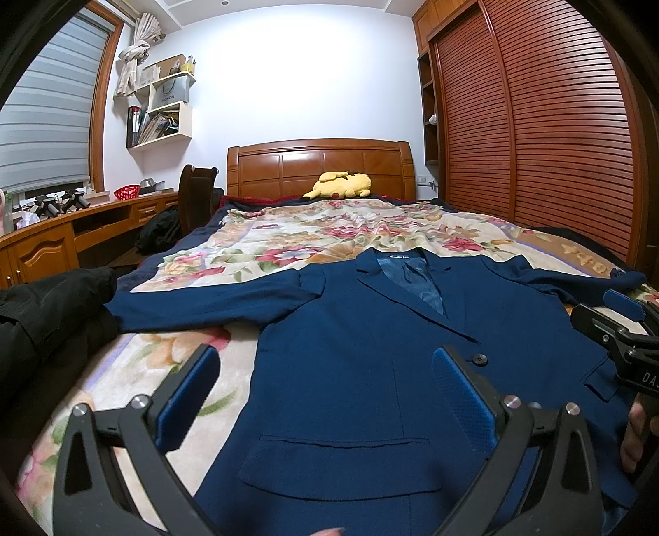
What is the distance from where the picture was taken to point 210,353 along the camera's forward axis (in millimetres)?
97

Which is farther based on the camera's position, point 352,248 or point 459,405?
point 352,248

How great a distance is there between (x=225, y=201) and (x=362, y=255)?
136.1 cm

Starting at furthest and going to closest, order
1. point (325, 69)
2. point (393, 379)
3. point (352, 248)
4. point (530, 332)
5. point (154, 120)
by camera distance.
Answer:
point (325, 69)
point (154, 120)
point (352, 248)
point (530, 332)
point (393, 379)

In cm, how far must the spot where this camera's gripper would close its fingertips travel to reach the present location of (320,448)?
9.2

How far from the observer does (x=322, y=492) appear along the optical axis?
0.114 metres

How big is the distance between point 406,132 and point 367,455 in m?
2.262

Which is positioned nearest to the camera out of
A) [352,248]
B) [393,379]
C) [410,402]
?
[410,402]

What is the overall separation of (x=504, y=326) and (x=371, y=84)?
7.176 ft

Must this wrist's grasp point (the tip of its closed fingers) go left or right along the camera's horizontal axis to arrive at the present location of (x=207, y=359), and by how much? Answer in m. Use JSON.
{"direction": "left", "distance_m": 0.050}

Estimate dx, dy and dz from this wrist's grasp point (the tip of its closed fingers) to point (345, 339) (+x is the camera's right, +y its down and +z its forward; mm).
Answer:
(20, 36, 141)

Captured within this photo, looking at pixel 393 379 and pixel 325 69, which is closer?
pixel 393 379

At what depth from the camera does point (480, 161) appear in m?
1.161

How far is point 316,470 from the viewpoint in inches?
5.17

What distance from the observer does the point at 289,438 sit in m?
0.158

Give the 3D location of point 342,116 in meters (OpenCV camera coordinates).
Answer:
(0.122, -1.282, 1.771)

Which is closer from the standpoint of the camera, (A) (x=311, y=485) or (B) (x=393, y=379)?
(A) (x=311, y=485)

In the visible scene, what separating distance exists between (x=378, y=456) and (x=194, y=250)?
2.738 ft

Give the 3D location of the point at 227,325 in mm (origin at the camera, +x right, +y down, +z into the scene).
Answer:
(-138, 71, 325)

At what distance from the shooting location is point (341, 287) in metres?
0.436

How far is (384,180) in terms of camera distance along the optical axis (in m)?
1.854

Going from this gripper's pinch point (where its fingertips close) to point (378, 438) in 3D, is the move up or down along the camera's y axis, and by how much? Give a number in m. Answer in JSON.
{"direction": "down", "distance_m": 0.087}

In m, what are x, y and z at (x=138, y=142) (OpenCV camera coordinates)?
(-1.558, -1.088, 1.438)

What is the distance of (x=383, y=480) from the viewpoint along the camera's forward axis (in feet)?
0.388

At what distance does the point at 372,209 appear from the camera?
1.467 m

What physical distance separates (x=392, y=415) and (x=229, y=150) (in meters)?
2.079

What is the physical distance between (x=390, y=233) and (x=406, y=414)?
75.6 cm
